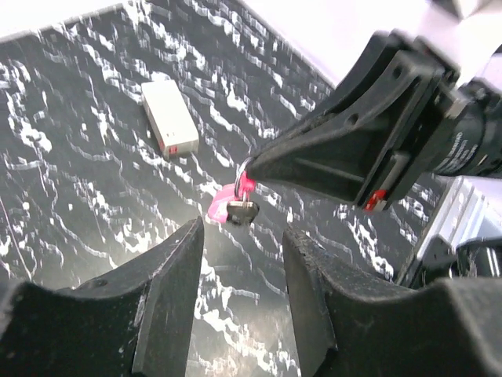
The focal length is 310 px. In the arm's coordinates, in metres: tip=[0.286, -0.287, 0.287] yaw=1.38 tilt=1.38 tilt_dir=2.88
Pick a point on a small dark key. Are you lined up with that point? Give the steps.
Small dark key: pixel (243, 211)
Going straight down, the gripper lands at: (168, 305)
Error right in the image ≈ 0.024 m
Error up in the image ≈ 0.042 m
Image right, in the arm's axes = (cos(yaw), sin(yaw)) = (cos(1.38), sin(1.38)) = (0.190, 0.982)
Image up, in the arm's axes = (-sin(yaw), cos(yaw)) = (-0.982, 0.190)
Move = error right × image right + error up × image up = 0.024 × (0.190, 0.982) + 0.042 × (-0.982, 0.190) = (-0.037, 0.032) m
Target = tip + move = (0.286, -0.287) + (-0.037, 0.032) = (0.249, -0.255) m
Length of the move = √((-0.037)² + 0.032²) = 0.049 m
Lined up (within 0.02 m)? 0.049 ≥ 0.02, so no
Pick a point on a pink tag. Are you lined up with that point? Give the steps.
Pink tag: pixel (216, 212)
Going straight down, the gripper lands at: (168, 305)
Error right in the image ≈ 0.008 m
Error up in the image ≈ 0.045 m
Image right, in the arm's axes = (cos(yaw), sin(yaw)) = (cos(1.38), sin(1.38)) = (0.190, 0.982)
Image up, in the arm's axes = (-sin(yaw), cos(yaw)) = (-0.982, 0.190)
Move = error right × image right + error up × image up = 0.008 × (0.190, 0.982) + 0.045 × (-0.982, 0.190) = (-0.043, 0.016) m
Target = tip + move = (0.286, -0.287) + (-0.043, 0.016) = (0.243, -0.271) m
Length of the move = √((-0.043)² + 0.016²) = 0.046 m
Lined up (within 0.02 m)? 0.046 ≥ 0.02, so no
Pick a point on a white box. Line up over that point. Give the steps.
White box: pixel (175, 129)
Going straight down, the gripper lands at: (168, 305)
Error right in the image ≈ -0.025 m, ignoring height (the point only appears right of the landing spot because of the viewpoint)
Error up in the image ≈ 0.236 m
Image right, in the arm's axes = (cos(yaw), sin(yaw)) = (cos(1.38), sin(1.38)) = (0.190, 0.982)
Image up, in the arm's axes = (-sin(yaw), cos(yaw)) = (-0.982, 0.190)
Move = error right × image right + error up × image up = -0.025 × (0.190, 0.982) + 0.236 × (-0.982, 0.190) = (-0.237, 0.020) m
Target = tip + move = (0.286, -0.287) + (-0.237, 0.020) = (0.049, -0.267) m
Length of the move = √((-0.237)² + 0.020²) = 0.238 m
Lined up before moving (within 0.02 m)? 0.238 ≥ 0.02, so no
